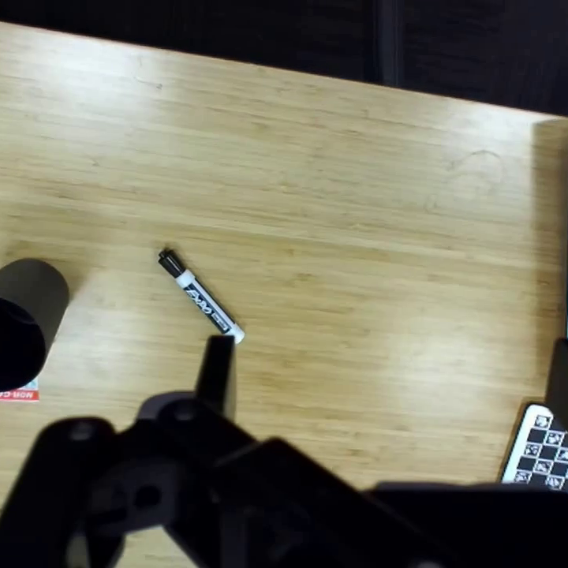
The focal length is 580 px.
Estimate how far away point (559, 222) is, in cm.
59.9
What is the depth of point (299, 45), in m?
1.310
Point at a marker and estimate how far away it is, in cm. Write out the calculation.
Pixel: (170, 263)
Opposite edges: (162, 252), (240, 341)
Size in the image = √((240 - 162)² + (341 - 252)²) = 118 px
Actual size ≈ 12.3 cm
Distance from the camera = focal length · actual size / size in the image = 580 · 12.3 / 118 = 60.5 cm
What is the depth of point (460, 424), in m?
0.679
